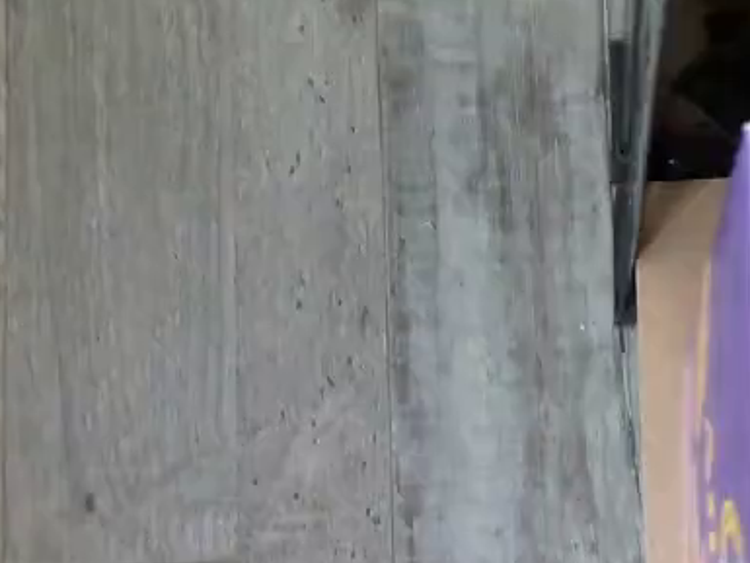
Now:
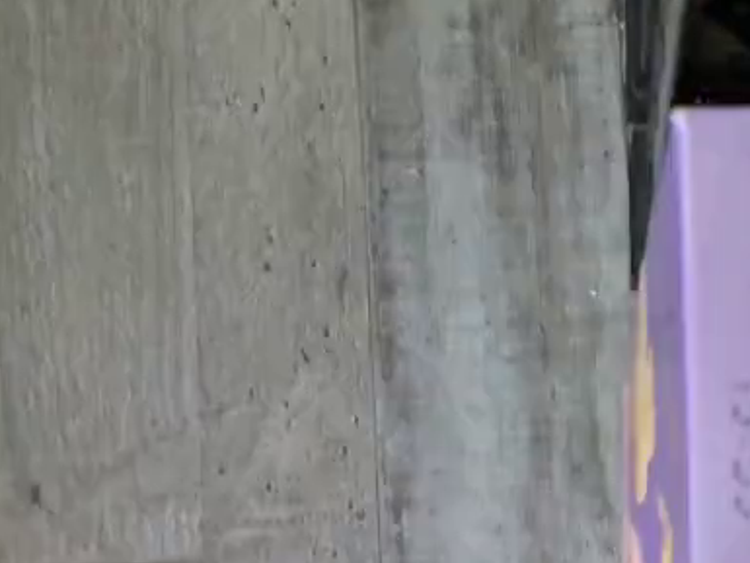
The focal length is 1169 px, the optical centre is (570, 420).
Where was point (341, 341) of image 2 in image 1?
[362, 369]
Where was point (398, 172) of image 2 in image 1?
[414, 224]
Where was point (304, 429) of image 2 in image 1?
[329, 445]
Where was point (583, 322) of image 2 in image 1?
[573, 352]
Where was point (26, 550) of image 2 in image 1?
[80, 551]
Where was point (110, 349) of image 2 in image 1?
[159, 375]
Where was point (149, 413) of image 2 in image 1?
[192, 431]
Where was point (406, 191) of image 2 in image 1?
[420, 241]
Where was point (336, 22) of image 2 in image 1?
[362, 99]
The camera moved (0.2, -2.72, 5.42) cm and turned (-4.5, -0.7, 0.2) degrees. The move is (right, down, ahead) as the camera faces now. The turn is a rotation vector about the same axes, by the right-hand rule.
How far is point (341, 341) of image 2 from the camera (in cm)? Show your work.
In image 1: (362, 369)
Lens distortion: small
Without the rotation = (362, 369) rotated by (4.5, 0.7, -0.2) degrees = (375, 277)
Parallax in y = 277 - 341 = -64 px
Pixels from centre = 277 - 420 = -143 px
Depth = (focal length * move down - pixels from centre * move ahead) / parallax = (1169 * (-2.72) - (-143) * 5.42) / (-64) = (-3179.68 - (-775.06)) / (-64) = -2404.62 / (-64) = 37.6 cm
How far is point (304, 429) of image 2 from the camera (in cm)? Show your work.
In image 1: (329, 445)
Lens distortion: small
Without the rotation = (329, 445) rotated by (4.5, 0.7, -0.2) degrees = (343, 354)
Parallax in y = 354 - 429 = -75 px
Pixels from centre = 354 - 420 = -66 px
Depth = (focal length * move down - pixels from centre * move ahead) / parallax = (1169 * (-2.72) - (-66) * 5.42) / (-75) = (-3179.68 - (-357.72)) / (-75) = -2821.96 / (-75) = 37.6 cm
